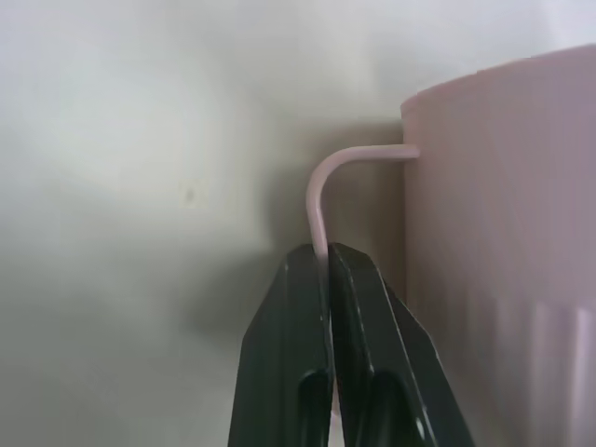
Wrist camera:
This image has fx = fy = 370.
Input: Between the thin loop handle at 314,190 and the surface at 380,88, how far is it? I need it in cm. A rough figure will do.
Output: roughly 4 cm
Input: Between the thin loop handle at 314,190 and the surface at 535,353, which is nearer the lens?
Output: The surface at 535,353, it seems.
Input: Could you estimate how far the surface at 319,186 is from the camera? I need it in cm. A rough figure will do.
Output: Its depth is about 9 cm.
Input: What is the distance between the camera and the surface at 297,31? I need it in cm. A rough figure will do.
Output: About 10 cm.
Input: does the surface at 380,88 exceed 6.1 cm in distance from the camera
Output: yes
